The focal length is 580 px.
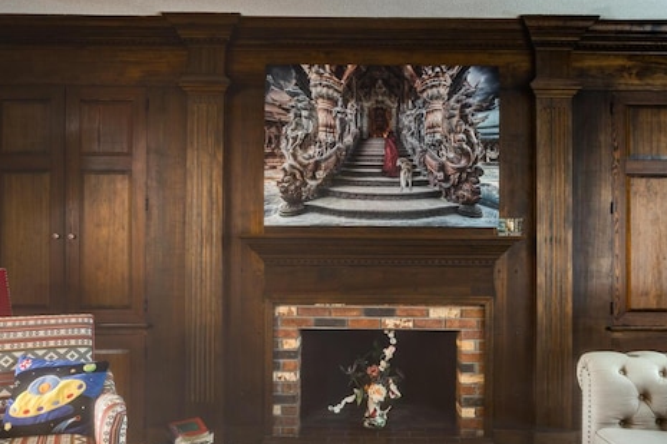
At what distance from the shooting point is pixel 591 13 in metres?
3.38

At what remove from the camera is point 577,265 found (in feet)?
11.6

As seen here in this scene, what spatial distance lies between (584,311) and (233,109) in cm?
253

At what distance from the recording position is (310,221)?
3616 mm

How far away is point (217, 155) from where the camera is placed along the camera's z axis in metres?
3.63

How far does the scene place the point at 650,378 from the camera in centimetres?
258

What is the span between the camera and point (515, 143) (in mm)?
3587

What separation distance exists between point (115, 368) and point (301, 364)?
114cm

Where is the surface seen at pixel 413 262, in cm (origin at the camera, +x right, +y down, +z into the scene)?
(50, 25, 355)

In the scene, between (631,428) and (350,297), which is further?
(350,297)

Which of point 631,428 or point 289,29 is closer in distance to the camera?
point 631,428

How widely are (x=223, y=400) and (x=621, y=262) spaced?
2601mm

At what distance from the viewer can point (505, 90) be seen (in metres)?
3.60

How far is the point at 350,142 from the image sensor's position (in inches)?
143

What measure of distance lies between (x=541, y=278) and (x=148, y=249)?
2.43 meters

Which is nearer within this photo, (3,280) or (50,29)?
(3,280)

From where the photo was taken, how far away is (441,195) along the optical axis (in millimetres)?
3569

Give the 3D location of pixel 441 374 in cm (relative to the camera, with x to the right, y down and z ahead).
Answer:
(73, 103, 387)

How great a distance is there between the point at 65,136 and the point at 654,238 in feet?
12.2

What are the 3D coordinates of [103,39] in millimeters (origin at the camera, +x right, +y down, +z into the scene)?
(-1410, -1130, 3753)

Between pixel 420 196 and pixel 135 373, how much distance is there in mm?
2067
